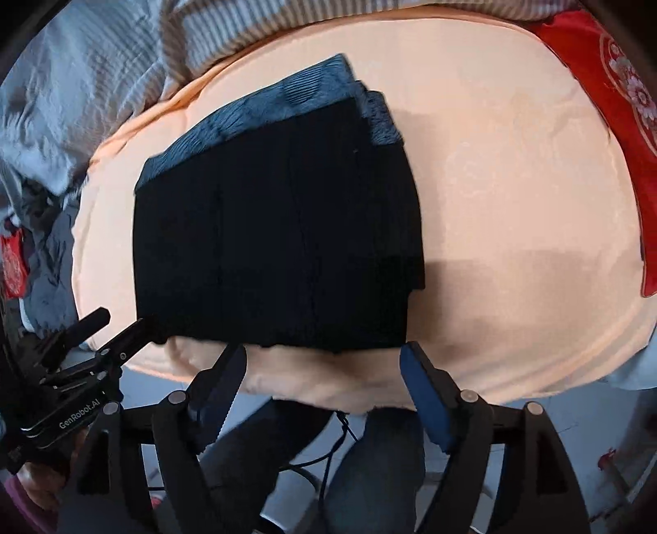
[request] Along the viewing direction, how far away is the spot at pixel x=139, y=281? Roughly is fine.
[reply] Roughly 22 cm
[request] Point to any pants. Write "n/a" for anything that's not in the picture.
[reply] x=275, y=238
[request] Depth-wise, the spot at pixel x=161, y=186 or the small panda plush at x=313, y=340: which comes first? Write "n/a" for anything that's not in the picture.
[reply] n/a
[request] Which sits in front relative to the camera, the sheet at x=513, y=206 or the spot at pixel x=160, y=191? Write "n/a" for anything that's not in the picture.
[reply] The sheet at x=513, y=206
